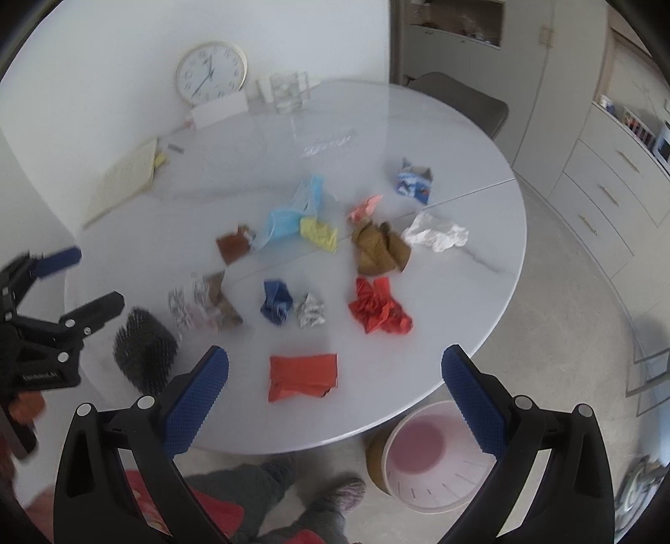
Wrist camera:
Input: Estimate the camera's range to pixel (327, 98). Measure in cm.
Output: 69.9 cm
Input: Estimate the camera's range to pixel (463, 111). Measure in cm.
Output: 62.9 cm
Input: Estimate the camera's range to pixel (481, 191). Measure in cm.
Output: 42.3 cm
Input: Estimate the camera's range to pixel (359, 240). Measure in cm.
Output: 35.3 cm
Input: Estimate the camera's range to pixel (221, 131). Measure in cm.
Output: 64.1 cm
